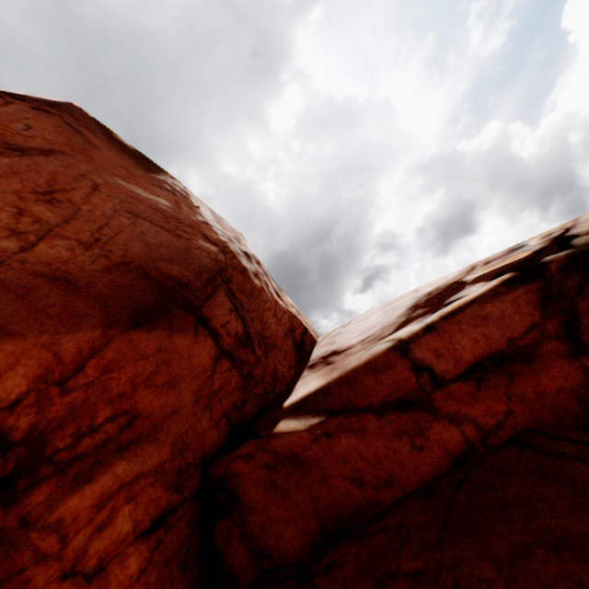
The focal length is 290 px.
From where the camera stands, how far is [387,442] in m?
4.63

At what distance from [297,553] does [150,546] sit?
2089mm

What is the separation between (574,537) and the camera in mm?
2879

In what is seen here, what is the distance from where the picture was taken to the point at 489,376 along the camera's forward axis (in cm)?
486

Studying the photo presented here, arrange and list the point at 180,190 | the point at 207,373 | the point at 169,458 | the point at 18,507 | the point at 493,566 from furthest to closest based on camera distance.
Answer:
1. the point at 180,190
2. the point at 207,373
3. the point at 169,458
4. the point at 18,507
5. the point at 493,566

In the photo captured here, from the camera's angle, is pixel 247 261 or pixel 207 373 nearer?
pixel 207 373

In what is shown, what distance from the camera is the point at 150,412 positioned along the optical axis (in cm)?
459

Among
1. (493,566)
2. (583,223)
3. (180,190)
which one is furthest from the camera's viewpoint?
(180,190)

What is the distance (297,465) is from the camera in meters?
4.62

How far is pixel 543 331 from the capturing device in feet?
16.3

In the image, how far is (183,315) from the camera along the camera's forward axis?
5.39 m

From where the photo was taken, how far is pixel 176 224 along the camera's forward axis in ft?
21.8

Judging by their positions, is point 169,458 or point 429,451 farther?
point 169,458

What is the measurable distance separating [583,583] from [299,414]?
3.88 metres

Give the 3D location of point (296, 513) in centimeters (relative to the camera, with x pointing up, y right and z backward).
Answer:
(-317, 3, -428)

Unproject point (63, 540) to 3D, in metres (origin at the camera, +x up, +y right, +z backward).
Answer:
(-3.02, -2.84, -3.62)

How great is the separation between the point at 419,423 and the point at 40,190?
7827 millimetres

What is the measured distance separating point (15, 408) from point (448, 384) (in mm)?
6182

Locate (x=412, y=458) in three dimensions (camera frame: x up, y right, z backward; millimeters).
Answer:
(-2488, 1791, -4461)

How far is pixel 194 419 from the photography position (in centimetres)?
525

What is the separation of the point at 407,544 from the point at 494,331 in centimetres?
367

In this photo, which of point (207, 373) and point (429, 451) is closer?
point (429, 451)

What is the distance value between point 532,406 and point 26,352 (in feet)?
23.5
